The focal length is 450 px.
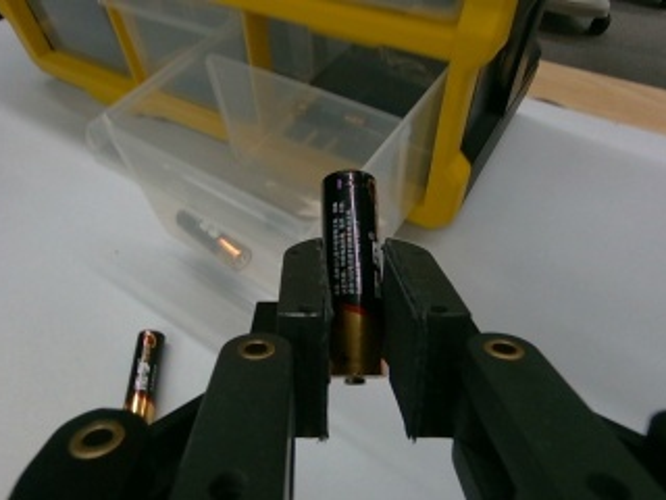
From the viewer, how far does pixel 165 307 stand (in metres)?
0.250

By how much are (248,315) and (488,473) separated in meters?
0.192

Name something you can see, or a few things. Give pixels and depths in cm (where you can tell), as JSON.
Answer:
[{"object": "pulled-out clear drawer", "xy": [292, 134]}, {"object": "battery", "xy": [350, 259], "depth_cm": 10.6}]

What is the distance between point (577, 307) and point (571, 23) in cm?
189.4

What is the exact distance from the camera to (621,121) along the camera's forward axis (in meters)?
0.372

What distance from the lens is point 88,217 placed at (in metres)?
0.295

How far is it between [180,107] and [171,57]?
108 mm

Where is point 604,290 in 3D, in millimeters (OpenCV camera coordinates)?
(146, 22, 248)

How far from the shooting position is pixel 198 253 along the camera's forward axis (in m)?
0.272

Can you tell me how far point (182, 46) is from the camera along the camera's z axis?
11.41 inches

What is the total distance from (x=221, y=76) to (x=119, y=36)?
0.134 m

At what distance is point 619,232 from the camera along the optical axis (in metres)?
0.273

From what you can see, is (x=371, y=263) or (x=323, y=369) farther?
(x=371, y=263)

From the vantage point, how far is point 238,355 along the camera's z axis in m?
0.068

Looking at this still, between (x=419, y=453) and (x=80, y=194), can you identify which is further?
(x=80, y=194)

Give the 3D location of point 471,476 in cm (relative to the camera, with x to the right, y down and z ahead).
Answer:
(2.1, 3.4, 6.8)

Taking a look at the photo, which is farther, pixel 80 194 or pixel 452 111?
pixel 80 194

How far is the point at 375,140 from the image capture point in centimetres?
20.8
